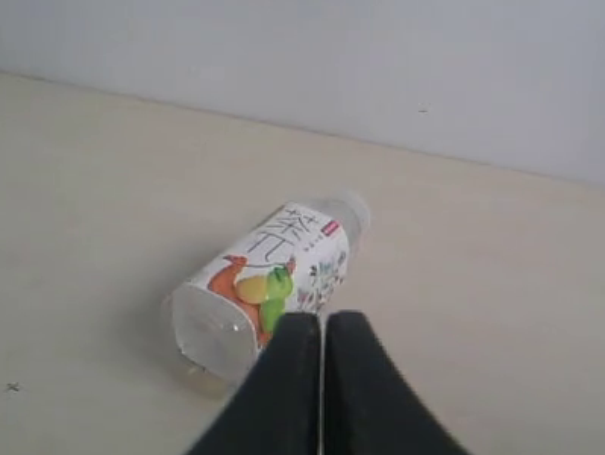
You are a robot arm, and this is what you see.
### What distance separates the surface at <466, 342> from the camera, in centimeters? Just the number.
50.5

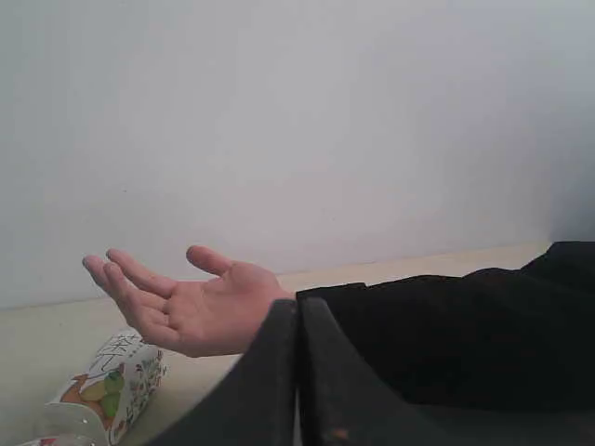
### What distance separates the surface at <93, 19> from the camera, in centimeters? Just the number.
57.3

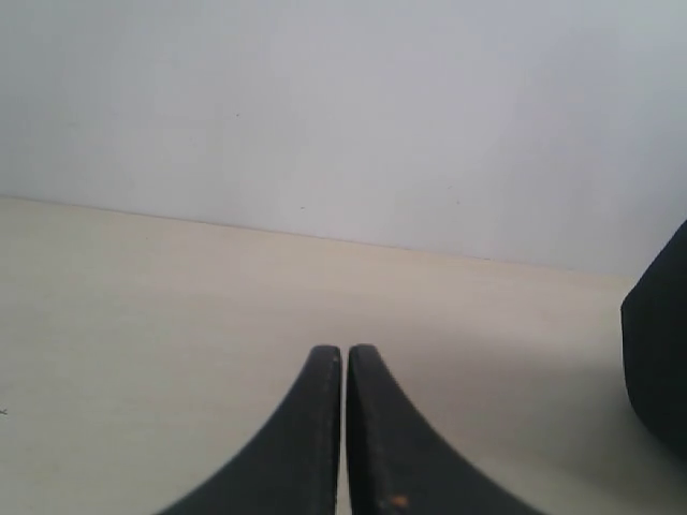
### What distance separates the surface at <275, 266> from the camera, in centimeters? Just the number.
67.6

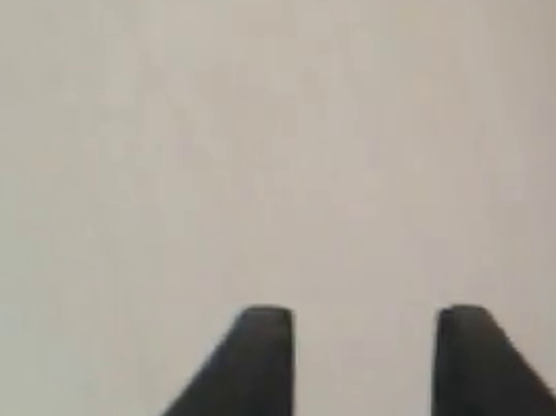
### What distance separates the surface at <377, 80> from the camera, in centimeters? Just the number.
30.5

